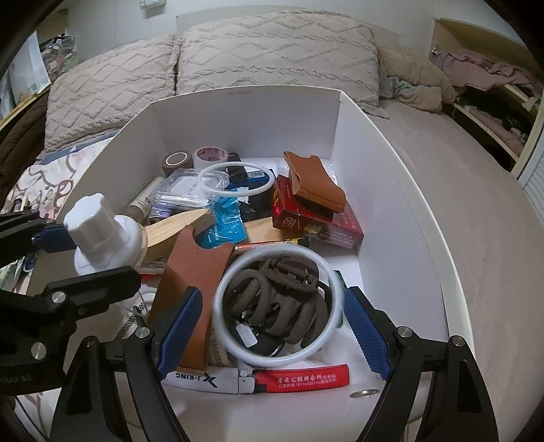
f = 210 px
Based on this photo, what's the distance between the point seen at (303, 377) and pixel (120, 100) (cm)? Number only. 80.3
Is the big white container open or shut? Open at the top
how far away is pixel (120, 100) from the camera in this shot
[cm] Number only. 43.4
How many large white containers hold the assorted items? There is one large white container.
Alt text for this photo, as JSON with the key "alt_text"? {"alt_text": "A black robotic gripper holds a small white object over a large white container of assorted small items, with quilted cushions behind."}
the point seen at (305, 211) or the box seen at (390, 163) nearer to camera box
